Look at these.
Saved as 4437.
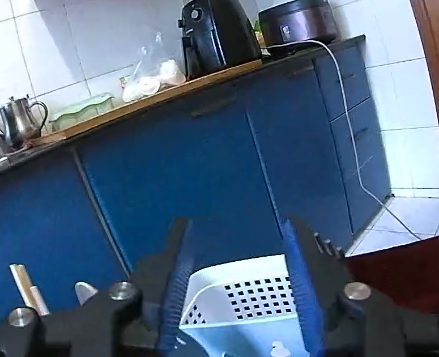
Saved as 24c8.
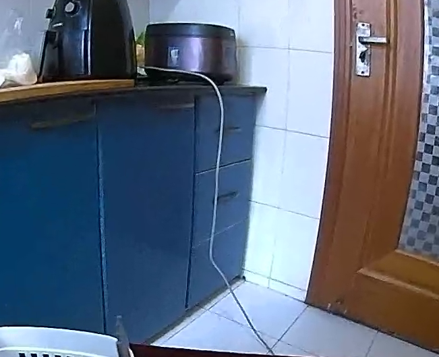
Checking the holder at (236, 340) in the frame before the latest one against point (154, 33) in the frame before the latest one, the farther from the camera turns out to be point (154, 33) in the frame before the latest one.
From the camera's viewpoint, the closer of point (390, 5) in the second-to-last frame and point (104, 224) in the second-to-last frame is point (104, 224) in the second-to-last frame.
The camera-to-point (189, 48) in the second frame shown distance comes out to 132 centimetres.
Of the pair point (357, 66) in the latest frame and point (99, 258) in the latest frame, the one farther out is point (357, 66) in the latest frame.
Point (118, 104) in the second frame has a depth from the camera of 93 centimetres.
